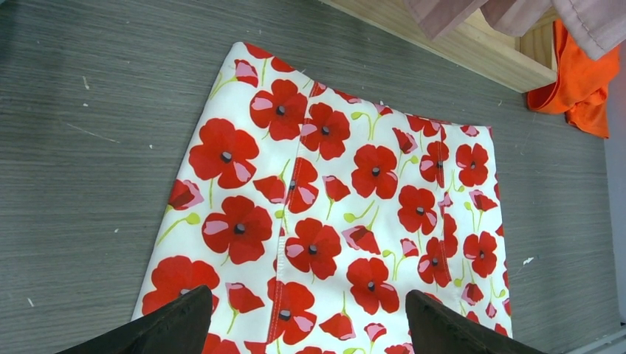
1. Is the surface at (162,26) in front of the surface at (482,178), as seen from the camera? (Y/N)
Y
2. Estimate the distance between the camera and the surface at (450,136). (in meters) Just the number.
0.378
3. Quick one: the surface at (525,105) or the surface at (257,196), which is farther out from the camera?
surface at (525,105)
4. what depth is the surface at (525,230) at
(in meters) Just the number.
0.493
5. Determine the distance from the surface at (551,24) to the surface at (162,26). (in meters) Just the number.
0.506
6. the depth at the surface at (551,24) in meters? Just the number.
0.445
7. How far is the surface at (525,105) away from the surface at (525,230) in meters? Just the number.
0.192
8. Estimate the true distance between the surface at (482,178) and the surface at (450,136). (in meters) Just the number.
0.070
